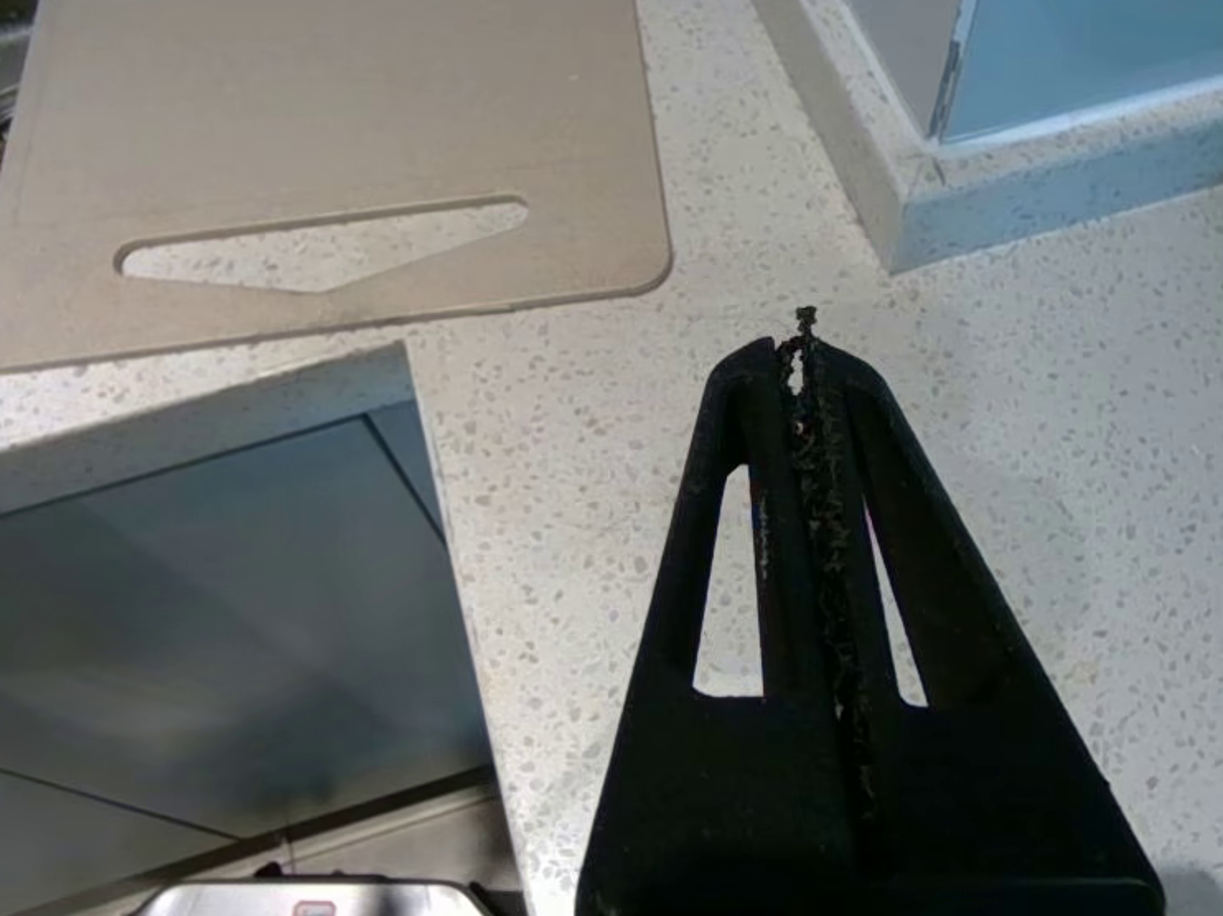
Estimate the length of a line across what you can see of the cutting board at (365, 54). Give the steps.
Real size: about 23.8 cm
Edge pixels: (18, 97), (635, 21)
Apparent size = sqrt((635 - 18)^2 + (97 - 21)^2) = 622 px
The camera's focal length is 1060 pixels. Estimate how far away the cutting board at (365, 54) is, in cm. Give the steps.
Distance = focal length * real size / apparent size = 1060 * 23.8 / 622 = 40.6 cm
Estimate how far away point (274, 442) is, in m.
0.38
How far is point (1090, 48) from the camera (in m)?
0.32
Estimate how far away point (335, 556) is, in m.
0.47
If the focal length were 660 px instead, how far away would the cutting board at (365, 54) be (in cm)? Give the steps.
Distance = focal length * real size / apparent size = 660 * 23.8 / 622 = 25.3 cm
